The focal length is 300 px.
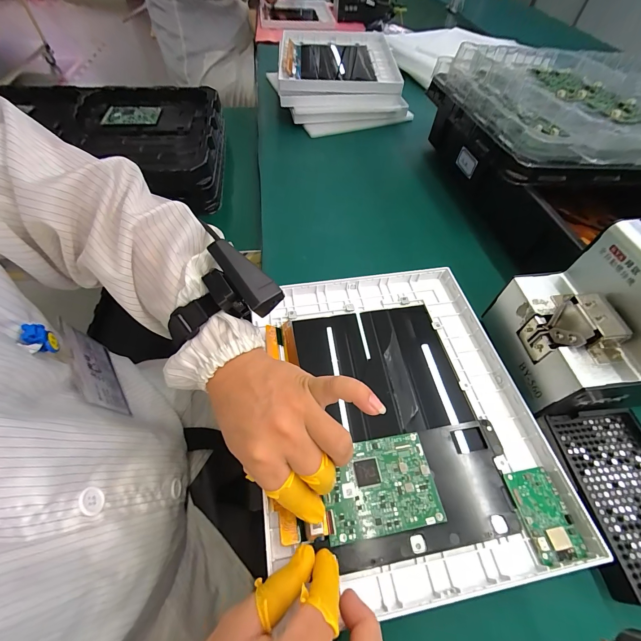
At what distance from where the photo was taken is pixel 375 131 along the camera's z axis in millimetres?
706

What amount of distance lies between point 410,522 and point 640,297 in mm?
266

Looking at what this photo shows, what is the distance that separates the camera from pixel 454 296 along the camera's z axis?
15.03 inches

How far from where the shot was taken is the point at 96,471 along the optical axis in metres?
0.232

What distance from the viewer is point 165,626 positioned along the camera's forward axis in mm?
325

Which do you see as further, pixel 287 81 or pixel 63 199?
pixel 287 81

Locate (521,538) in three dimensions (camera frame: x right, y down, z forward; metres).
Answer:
(0.160, 0.174, 0.243)

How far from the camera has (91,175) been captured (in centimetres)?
23.8

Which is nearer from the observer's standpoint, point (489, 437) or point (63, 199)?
point (63, 199)

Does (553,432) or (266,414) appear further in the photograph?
(553,432)

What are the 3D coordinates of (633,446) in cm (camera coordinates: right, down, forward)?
(29.7, 11.9, 28.9)

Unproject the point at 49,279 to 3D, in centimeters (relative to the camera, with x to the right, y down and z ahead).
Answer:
(-23.4, -3.5, 26.2)

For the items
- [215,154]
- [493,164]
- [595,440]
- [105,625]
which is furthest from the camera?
[215,154]

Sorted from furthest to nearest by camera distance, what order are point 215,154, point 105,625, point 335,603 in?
point 215,154 > point 105,625 > point 335,603

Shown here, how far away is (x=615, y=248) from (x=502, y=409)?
0.570 ft

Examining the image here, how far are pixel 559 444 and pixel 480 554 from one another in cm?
13.0

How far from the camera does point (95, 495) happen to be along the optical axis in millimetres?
226

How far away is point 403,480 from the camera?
0.256 metres

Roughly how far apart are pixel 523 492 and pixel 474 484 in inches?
1.58

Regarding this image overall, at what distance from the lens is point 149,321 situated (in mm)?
276

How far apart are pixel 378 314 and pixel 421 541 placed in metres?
0.896

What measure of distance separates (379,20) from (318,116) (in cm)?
94.6

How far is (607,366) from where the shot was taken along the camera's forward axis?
258mm
